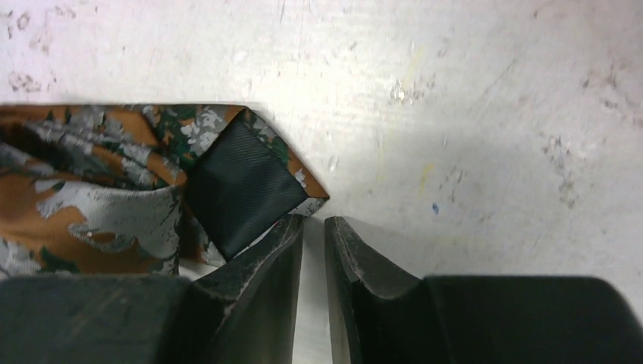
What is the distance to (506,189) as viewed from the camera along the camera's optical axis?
0.442ft

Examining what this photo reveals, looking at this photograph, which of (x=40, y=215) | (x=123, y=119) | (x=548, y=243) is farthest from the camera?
(x=123, y=119)

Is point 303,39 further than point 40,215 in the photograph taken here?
Yes

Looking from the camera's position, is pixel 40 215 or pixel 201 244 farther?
pixel 201 244

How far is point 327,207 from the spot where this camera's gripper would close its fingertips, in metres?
0.010

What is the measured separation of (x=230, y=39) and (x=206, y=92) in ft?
0.090

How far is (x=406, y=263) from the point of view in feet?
0.480

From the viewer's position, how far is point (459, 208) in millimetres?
139

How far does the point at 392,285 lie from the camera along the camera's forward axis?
7.2 centimetres

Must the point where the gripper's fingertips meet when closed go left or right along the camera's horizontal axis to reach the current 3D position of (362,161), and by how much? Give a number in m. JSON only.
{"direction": "right", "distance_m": 0.022}

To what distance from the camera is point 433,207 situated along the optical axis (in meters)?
0.142

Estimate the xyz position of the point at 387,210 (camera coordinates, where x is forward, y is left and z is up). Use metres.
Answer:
(0.146, -0.030, -0.013)

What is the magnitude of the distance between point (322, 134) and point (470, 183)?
0.067 m

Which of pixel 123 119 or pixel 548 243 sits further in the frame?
pixel 123 119

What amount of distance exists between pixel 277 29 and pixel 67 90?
0.121 meters

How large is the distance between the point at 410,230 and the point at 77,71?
0.188 m

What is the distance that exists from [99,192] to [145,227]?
20mm

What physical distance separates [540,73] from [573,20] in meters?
0.021

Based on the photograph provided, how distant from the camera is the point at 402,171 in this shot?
0.143 m

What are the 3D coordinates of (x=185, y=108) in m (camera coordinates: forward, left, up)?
(0.154, 0.063, 0.035)

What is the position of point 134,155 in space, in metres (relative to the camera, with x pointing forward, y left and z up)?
(0.149, 0.084, 0.012)

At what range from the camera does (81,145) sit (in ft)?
0.478

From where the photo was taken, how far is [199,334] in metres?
0.043

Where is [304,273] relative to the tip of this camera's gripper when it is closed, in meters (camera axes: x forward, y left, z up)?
(0.008, 0.004, -0.026)

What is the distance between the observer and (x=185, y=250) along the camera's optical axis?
169 mm

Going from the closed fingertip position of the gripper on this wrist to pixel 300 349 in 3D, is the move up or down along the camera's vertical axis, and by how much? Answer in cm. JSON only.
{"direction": "down", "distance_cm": 6.5}

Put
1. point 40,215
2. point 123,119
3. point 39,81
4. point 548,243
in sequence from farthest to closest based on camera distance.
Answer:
point 39,81, point 123,119, point 548,243, point 40,215
